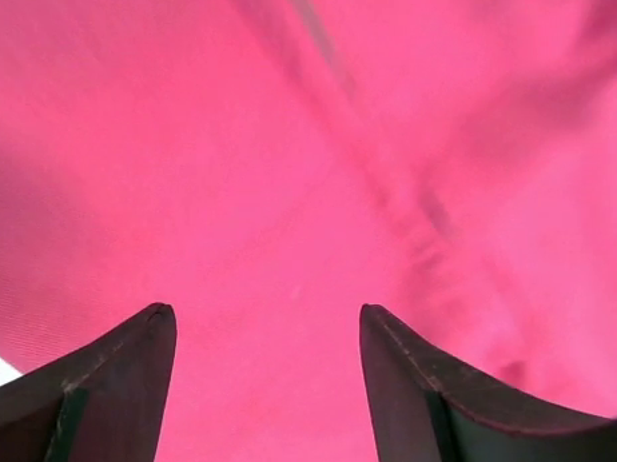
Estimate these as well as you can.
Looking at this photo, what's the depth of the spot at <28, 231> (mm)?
223 mm.
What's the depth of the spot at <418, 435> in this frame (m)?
0.084 m.
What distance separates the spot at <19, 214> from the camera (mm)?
221 mm.
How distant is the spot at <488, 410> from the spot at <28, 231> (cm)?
21.3 cm.
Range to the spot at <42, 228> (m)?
0.225 m.
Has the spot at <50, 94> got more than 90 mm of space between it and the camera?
Yep.
